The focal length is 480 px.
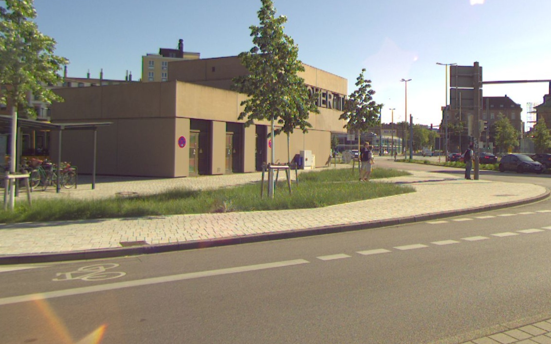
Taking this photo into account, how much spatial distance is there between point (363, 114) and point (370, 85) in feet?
5.71

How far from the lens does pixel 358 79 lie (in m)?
26.2

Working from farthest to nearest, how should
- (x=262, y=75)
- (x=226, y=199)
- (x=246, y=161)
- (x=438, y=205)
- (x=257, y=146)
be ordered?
(x=257, y=146) → (x=246, y=161) → (x=262, y=75) → (x=226, y=199) → (x=438, y=205)

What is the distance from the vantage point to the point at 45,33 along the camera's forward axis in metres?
12.2

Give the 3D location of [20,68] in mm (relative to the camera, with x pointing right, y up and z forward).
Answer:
(-5616, 2228, 11176)

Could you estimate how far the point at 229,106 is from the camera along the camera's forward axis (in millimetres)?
27512

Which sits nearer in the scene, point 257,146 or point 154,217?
point 154,217

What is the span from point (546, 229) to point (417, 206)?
3.19 m

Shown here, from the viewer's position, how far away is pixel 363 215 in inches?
379

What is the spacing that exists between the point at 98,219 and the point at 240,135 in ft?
61.8

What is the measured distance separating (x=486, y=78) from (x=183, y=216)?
20698 millimetres

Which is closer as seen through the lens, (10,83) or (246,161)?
(10,83)

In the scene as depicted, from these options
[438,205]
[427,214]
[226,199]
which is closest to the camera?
[427,214]

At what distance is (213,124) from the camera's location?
86.5 feet

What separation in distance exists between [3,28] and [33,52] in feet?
3.01

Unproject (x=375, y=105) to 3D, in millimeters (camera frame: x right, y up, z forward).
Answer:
(5555, 3523, 26094)

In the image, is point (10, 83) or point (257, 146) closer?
point (10, 83)

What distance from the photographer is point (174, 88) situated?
23699mm

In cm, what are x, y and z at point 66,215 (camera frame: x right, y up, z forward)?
(-455, -89, 1121)

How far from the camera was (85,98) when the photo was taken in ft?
87.4

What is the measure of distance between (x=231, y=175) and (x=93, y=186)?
664 cm

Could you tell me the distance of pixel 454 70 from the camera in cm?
2515

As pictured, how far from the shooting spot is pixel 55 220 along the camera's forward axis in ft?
34.4
